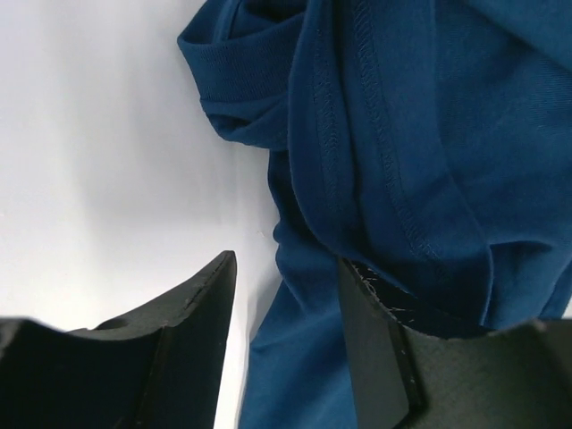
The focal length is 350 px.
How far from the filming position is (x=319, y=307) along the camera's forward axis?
0.16 m

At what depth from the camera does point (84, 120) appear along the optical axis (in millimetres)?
142

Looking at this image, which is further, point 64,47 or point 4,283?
point 4,283

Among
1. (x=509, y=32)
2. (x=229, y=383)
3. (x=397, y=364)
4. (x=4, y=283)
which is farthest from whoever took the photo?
(x=229, y=383)

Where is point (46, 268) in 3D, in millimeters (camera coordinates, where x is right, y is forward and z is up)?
(-116, 165, -24)

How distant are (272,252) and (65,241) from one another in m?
0.10

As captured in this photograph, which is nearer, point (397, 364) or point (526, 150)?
point (397, 364)

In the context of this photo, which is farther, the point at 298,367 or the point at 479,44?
the point at 298,367

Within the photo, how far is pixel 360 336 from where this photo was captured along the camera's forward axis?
0.10 metres

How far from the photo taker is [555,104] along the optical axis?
0.12 m

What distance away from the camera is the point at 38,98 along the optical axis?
0.453ft

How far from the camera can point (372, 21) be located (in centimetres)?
10.7

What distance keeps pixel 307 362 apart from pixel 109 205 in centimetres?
12.7

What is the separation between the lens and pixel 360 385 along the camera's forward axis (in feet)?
0.33

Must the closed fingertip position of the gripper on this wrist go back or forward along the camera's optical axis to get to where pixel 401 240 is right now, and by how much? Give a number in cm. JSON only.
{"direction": "back", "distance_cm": 2.1}

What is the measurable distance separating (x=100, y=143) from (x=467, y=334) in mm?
149

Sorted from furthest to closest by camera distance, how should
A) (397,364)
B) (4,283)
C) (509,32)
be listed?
(4,283)
(509,32)
(397,364)

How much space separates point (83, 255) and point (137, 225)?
0.101 feet

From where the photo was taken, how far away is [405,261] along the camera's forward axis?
0.13m

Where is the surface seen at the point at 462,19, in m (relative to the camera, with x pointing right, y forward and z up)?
(0.056, 0.112, 0.064)

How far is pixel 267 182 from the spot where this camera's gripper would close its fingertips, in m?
0.04

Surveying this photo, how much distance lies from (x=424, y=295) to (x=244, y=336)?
0.10 m

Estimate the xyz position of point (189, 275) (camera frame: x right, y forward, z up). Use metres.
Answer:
(-0.050, 0.174, -0.029)

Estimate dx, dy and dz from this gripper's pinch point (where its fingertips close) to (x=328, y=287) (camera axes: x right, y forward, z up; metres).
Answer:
(0.019, 0.003, -0.013)

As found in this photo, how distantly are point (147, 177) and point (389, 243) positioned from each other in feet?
0.35

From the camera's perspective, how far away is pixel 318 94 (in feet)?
0.38

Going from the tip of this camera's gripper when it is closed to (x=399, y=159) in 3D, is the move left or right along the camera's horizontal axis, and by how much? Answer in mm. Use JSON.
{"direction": "right", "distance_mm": 41}
